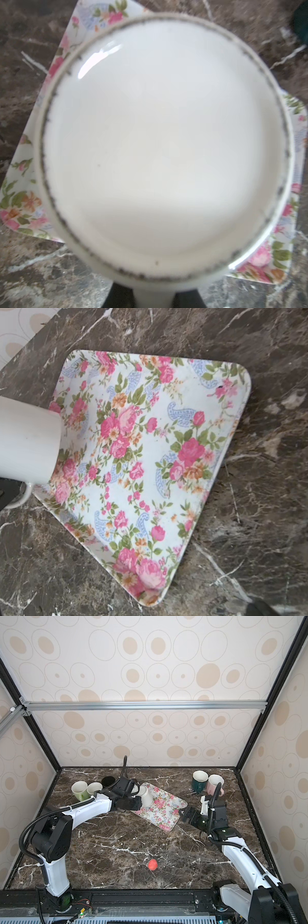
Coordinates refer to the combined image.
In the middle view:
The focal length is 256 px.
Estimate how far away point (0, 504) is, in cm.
28.3
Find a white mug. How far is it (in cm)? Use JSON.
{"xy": [14, 436], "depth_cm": 25.8}
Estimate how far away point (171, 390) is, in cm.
26.9
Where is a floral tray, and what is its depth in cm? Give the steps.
Position in the image: (155, 465)
Endpoints: (86, 549), (165, 357)
Span in the image = √((165 − 86)² + (549 − 357)²) = 208 px
Real span ≈ 21.4 cm
Depth = focal length × real span ÷ span in the image = 256 × 21.4 ÷ 208 = 26.3 cm
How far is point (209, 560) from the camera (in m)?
0.214
